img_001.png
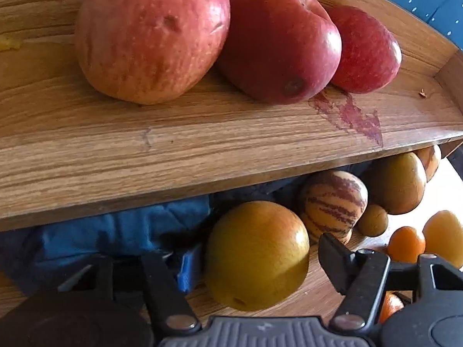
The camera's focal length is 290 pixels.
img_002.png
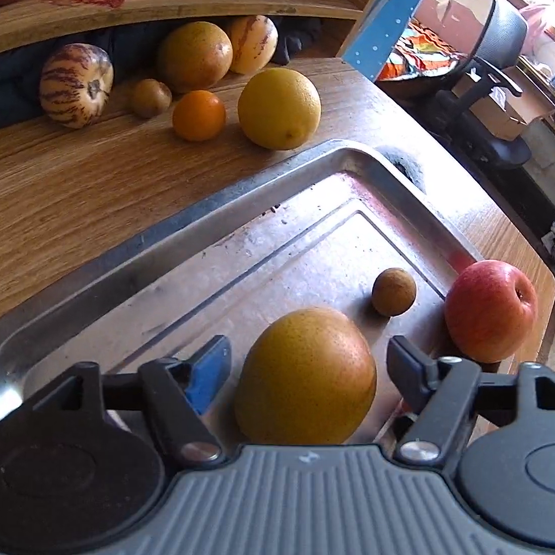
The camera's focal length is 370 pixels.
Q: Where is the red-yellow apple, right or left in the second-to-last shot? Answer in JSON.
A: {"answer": "left"}
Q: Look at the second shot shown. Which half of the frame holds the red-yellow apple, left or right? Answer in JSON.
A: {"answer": "right"}
